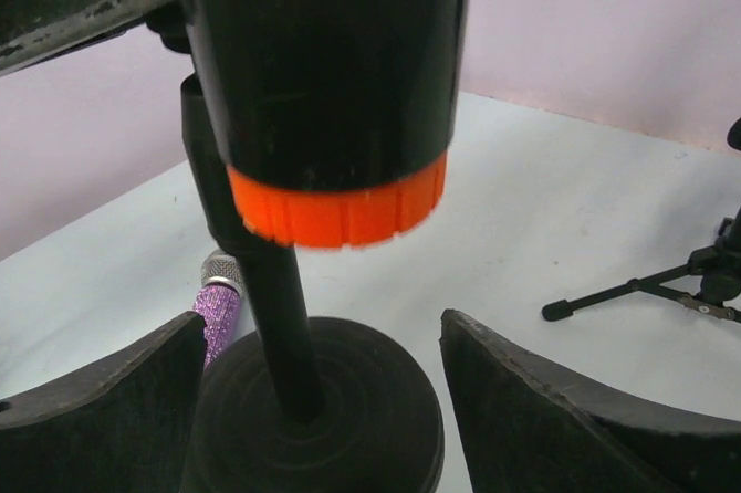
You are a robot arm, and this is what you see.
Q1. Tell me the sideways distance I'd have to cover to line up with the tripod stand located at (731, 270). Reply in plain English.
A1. Roughly 0.274 m right.

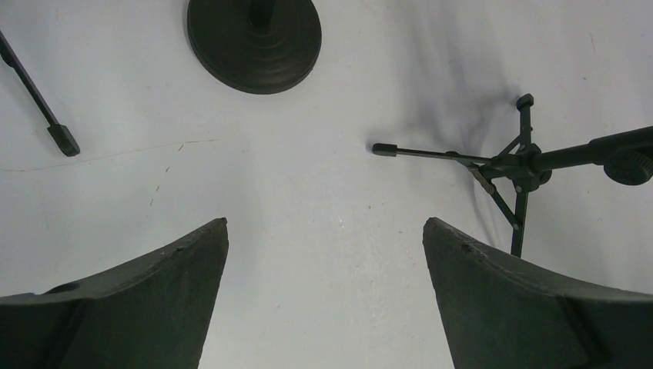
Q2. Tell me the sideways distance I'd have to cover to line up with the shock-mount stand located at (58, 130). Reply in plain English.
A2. Roughly 0.178 m left.

